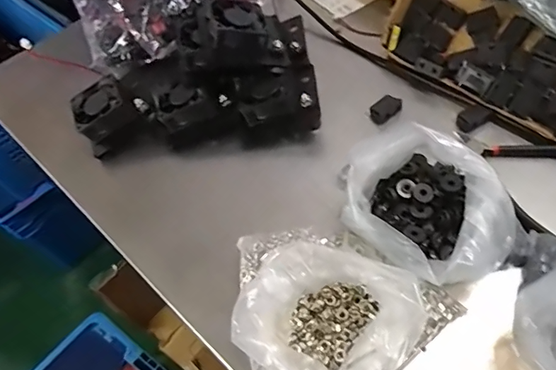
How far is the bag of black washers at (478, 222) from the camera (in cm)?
39.8
